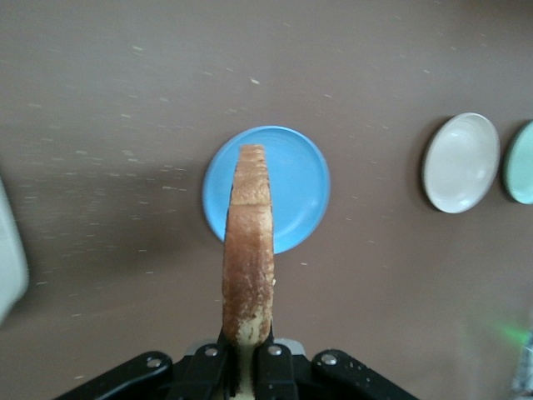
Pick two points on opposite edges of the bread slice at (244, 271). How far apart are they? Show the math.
Real size ≈ 1.8 cm
Edges: (223, 271), (273, 271)
Size in the image = 273 - 223 = 50 px
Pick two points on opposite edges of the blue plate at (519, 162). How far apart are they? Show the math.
Real size ≈ 15.5 cm
Edges: (518, 132), (518, 201)
Size in the image = 201 - 132 = 69 px
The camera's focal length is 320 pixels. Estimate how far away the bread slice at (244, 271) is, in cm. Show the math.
Distance from the camera = focal length · real size / size in the image = 320 · 1.8 / 50 = 11.5 cm
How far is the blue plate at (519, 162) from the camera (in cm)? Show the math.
Distance from the camera = focal length · real size / size in the image = 320 · 15.5 / 69 = 71.9 cm
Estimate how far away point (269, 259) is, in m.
0.119
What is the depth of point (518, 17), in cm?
61.6
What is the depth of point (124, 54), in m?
0.390
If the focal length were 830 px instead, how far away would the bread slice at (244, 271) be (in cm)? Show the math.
Distance from the camera = focal length · real size / size in the image = 830 · 1.8 / 50 = 29.9 cm
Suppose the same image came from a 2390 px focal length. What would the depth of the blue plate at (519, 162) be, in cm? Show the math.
Distance from the camera = focal length · real size / size in the image = 2390 · 15.5 / 69 = 536.9 cm
